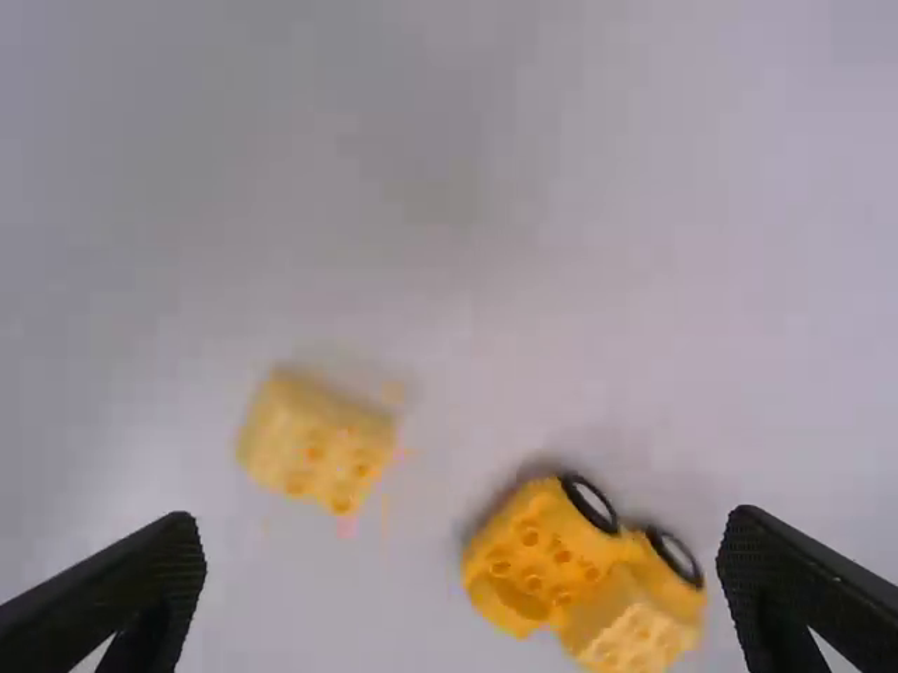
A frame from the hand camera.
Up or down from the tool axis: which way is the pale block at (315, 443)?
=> Down
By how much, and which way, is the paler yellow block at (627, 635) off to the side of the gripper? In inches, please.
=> 2.2 inches to the right
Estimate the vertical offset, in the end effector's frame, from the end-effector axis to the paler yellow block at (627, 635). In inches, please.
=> 4.0 inches down
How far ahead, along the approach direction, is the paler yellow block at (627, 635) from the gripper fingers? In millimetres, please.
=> 53 millimetres
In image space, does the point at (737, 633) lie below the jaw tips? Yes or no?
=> Yes
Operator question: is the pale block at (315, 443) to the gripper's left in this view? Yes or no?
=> Yes
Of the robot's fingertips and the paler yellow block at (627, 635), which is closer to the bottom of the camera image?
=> The paler yellow block at (627, 635)
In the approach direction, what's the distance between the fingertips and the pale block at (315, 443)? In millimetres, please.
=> 64 millimetres
